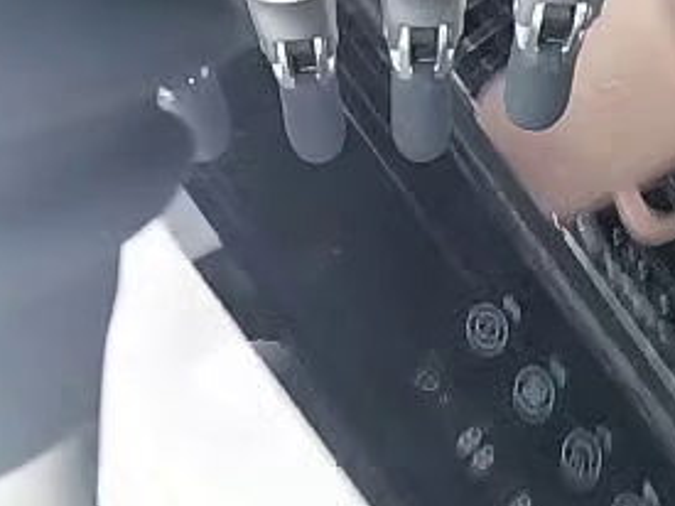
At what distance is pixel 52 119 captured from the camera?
0.057 m

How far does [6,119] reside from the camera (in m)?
0.055

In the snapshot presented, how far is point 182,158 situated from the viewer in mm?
77

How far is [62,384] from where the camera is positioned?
0.067 meters

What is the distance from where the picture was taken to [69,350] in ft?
0.221

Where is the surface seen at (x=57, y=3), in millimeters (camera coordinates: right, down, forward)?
(-19, -17, 53)

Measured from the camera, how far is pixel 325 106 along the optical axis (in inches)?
7.37

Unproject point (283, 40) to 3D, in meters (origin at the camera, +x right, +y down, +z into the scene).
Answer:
(-0.012, -0.045, 0.165)

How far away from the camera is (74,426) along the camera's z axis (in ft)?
0.230

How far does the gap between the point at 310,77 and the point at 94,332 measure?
116mm

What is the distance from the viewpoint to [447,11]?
152 millimetres

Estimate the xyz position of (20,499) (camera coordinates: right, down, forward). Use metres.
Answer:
(-0.027, 0.021, 0.068)

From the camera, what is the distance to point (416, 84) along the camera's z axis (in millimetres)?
173

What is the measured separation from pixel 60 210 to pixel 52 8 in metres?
0.015
